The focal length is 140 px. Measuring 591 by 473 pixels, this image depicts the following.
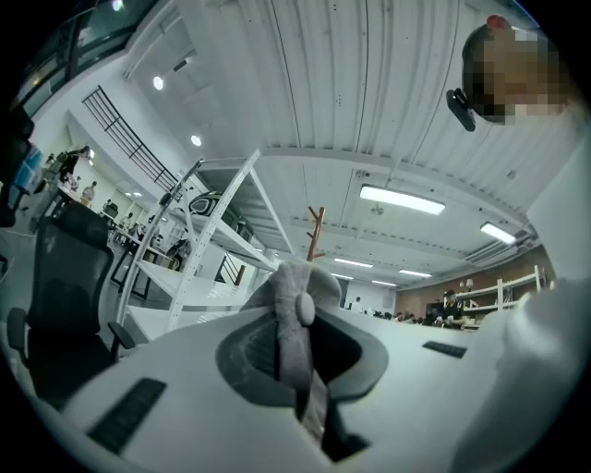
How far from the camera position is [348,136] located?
1302 mm

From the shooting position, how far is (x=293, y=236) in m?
4.350

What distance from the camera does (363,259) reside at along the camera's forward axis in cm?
430.9

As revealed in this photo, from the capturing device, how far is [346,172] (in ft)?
5.773

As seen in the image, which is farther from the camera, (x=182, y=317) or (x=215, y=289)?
(x=215, y=289)

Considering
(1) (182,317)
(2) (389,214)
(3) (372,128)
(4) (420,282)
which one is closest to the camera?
(1) (182,317)

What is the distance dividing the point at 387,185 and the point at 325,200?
114.7 centimetres

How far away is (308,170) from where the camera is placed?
1918 mm

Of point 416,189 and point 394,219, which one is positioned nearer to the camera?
point 416,189

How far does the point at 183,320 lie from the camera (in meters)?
0.493

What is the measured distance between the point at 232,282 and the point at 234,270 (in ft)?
1.405

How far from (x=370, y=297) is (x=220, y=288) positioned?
517.2cm

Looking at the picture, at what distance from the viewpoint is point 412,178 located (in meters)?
1.242

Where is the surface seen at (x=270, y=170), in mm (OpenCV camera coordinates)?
(-423, -1059, 2112)

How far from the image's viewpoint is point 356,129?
3.944ft

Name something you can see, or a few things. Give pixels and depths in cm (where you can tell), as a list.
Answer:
- coat rack (317, 231): 73.5 cm
- cap (323, 287)

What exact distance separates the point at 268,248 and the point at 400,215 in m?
2.483

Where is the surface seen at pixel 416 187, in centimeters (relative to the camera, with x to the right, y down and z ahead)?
(168.0, -67.9, 152.3)
